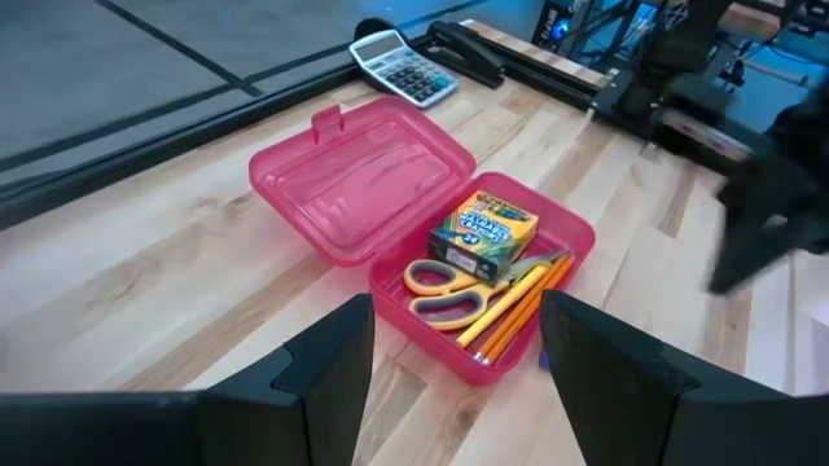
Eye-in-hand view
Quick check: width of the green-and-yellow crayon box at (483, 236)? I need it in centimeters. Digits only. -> 7.8
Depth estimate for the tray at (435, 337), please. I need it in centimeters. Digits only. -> 32.2
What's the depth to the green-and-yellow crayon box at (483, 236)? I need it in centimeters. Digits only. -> 38.9
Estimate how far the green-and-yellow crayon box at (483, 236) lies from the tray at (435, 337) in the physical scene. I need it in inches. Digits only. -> 4.5
